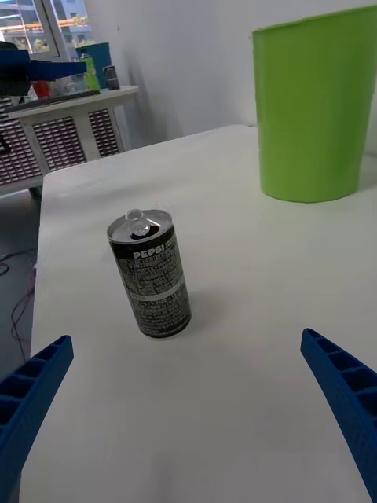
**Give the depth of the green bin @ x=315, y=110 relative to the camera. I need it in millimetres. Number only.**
380

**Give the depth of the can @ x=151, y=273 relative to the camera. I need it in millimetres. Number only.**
234

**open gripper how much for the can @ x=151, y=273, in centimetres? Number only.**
5.0

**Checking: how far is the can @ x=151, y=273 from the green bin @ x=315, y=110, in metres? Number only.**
0.306

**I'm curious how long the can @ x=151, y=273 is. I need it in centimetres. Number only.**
11.2

